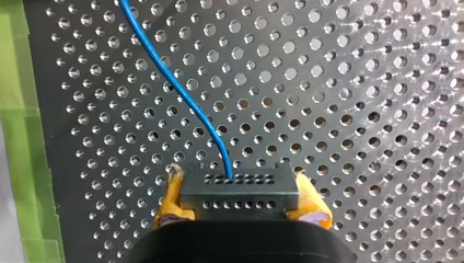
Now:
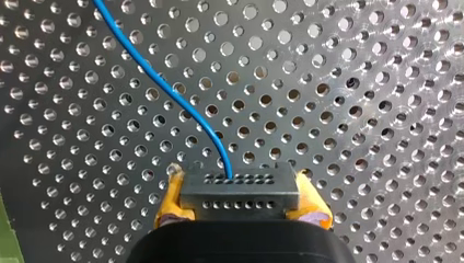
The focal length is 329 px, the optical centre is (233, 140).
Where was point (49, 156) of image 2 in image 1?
[99, 153]
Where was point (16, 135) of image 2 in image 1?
[73, 132]
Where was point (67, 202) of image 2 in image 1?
[108, 195]
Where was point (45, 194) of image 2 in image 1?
[90, 186]
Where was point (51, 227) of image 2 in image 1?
[91, 216]
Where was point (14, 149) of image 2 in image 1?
[69, 144]
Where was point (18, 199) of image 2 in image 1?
[65, 188]
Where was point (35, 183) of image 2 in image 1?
[83, 175]
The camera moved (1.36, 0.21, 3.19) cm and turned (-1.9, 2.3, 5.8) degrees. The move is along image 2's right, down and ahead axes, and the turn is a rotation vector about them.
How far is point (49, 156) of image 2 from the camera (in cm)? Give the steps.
Match in image 1: (99, 153)
Lens distortion: small
Without the rotation = (99, 153) rotated by (1.9, -2.3, -5.8) degrees = (85, 157)
Parallax in x = 85 − 49 = 36 px
Pixels from centre = 85 − 233 = -148 px
Depth = (focal length × move right − pixels from centre × move ahead) / parallax = (329 × 1.36 − (-148) × 3.19) / 36 = (447.44 − (-472.12)) / 36 = 919.56 / 36 = 25.5 cm
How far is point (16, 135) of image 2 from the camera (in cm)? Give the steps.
Match in image 1: (73, 132)
Lens distortion: small
Without the rotation = (73, 132) rotated by (1.9, -2.3, -5.8) degrees = (56, 138)
Parallax in x = 56 − 16 = 40 px
Pixels from centre = 56 − 233 = -177 px
Depth = (focal length × move right − pixels from centre × move ahead) / parallax = (329 × 1.36 − (-177) × 3.19) / 40 = (447.44 − (-564.63)) / 40 = 1012.07 / 40 = 25.3 cm
